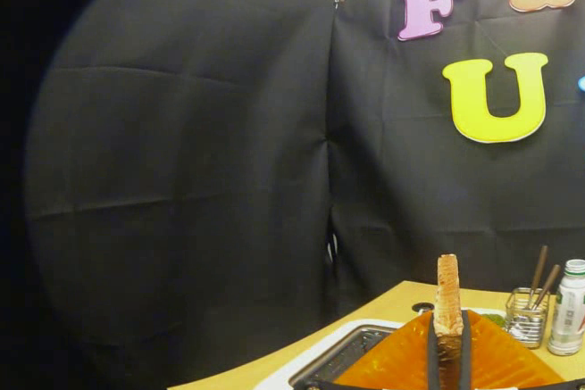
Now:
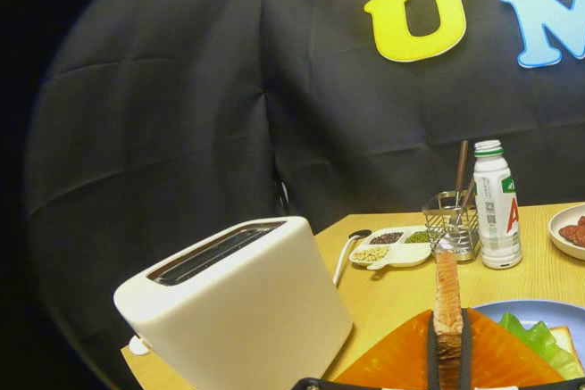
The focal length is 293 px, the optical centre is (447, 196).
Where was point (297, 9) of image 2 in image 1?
[370, 55]
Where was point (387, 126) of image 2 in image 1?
[456, 203]
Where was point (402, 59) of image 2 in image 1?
[479, 139]
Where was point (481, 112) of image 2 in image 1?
[549, 205]
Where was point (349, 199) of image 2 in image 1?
[407, 267]
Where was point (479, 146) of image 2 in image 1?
[570, 266]
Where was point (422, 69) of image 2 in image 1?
[498, 152]
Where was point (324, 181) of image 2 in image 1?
[382, 244]
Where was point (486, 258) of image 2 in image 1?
[553, 347]
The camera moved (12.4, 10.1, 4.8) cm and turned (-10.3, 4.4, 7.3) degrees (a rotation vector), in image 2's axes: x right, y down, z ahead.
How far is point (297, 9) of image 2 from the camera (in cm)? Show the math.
In image 1: (370, 55)
Lens distortion: too large to triangulate
Estimated depth ≈ 75.0 cm
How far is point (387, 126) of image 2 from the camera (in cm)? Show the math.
In image 1: (456, 203)
Lens distortion: too large to triangulate
Estimated depth ≈ 79.1 cm
